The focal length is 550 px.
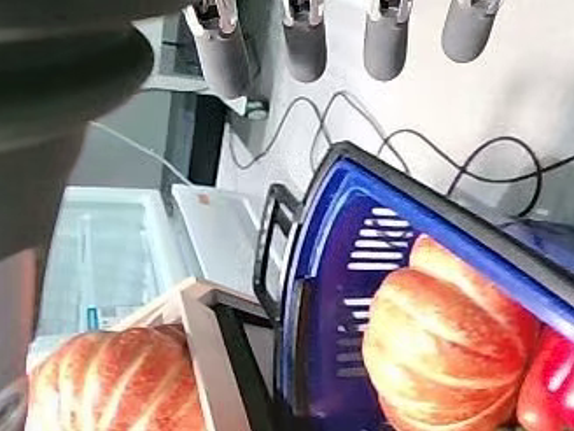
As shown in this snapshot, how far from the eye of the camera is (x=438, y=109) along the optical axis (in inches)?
36.59

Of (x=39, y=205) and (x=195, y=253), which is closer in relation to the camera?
(x=39, y=205)

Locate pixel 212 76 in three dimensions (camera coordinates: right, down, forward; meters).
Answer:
(-0.023, -0.042, 0.173)

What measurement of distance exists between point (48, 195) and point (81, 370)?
0.58 meters

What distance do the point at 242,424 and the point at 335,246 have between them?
189 millimetres

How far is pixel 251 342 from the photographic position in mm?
668

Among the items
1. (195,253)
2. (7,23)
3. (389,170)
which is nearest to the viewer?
(7,23)

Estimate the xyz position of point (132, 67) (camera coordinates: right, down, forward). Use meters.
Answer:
(-0.017, -0.016, 0.063)

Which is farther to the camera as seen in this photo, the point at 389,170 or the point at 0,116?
the point at 389,170

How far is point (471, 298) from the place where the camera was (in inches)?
17.68

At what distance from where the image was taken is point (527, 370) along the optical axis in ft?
1.51

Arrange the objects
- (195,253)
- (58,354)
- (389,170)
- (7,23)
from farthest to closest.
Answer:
1. (195,253)
2. (58,354)
3. (389,170)
4. (7,23)

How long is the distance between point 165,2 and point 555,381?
0.43 m

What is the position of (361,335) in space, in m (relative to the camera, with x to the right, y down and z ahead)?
(0.078, 0.128, 0.593)

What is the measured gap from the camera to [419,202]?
0.38 metres

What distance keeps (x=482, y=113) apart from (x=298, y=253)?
438mm

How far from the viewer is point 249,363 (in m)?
0.63

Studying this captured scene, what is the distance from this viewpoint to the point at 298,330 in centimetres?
57.8

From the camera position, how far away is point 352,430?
1.844 feet

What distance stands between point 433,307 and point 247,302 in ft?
1.16

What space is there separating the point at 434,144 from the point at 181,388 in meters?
0.59

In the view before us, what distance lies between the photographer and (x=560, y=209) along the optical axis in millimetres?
688
